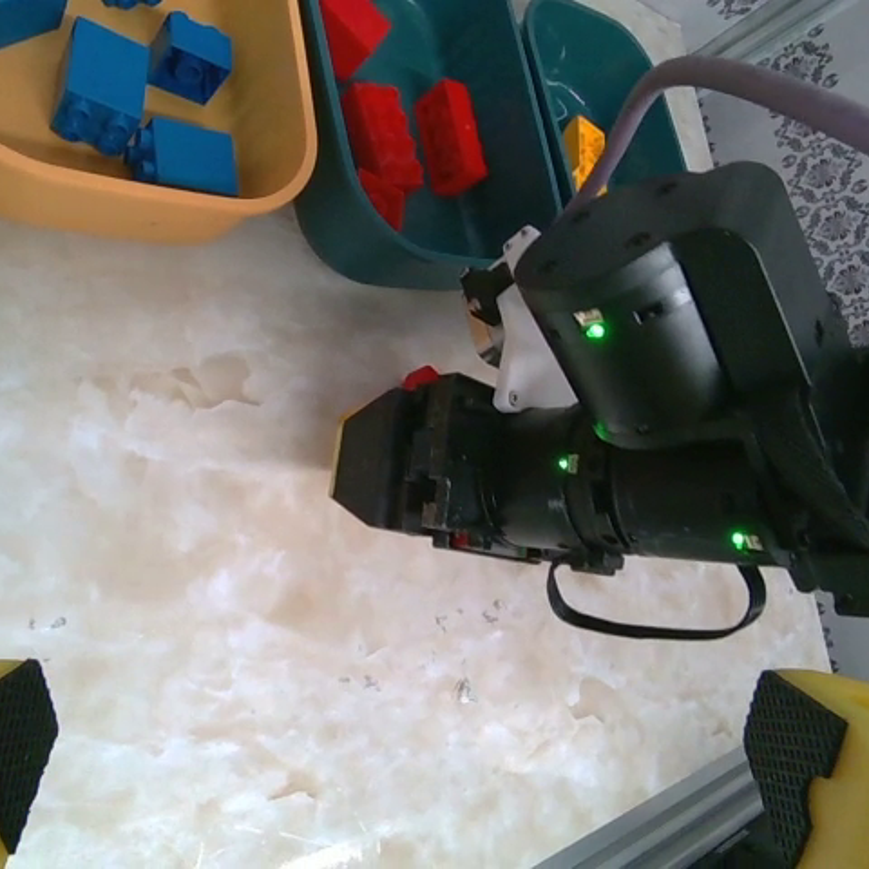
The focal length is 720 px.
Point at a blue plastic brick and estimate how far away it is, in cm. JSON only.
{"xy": [105, 64], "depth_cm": 30.3}
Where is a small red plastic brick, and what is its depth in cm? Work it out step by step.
Pixel: (451, 145)
Opposite edges: (437, 85), (463, 192)
Size in the image = sqrt((463 - 437)^2 + (192 - 85)^2) = 110 px
Real size: about 6.9 cm
Depth = focal length * real size / size in the image = 720 * 6.9 / 110 = 45.2 cm
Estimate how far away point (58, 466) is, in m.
0.29
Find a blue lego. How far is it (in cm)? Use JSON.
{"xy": [190, 49], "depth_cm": 33.4}
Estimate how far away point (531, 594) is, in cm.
44.2
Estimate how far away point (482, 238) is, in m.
0.47
